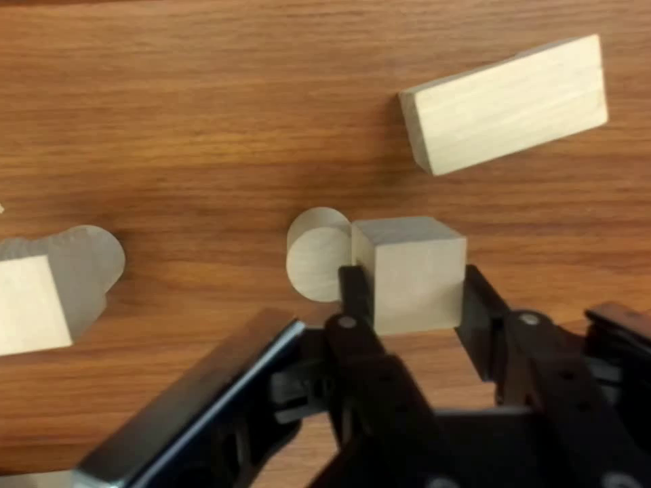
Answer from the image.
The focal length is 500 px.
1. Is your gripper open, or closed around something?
Closed around a wooden block.
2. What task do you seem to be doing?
I seem to be picking up or stacking plain wooden blocks on a wooden surface.
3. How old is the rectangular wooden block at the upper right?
I can't tell its age from the photo.
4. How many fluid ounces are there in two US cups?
There are 16 US fluid ounces in two US cups.
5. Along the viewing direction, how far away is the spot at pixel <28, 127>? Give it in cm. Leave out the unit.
18.8
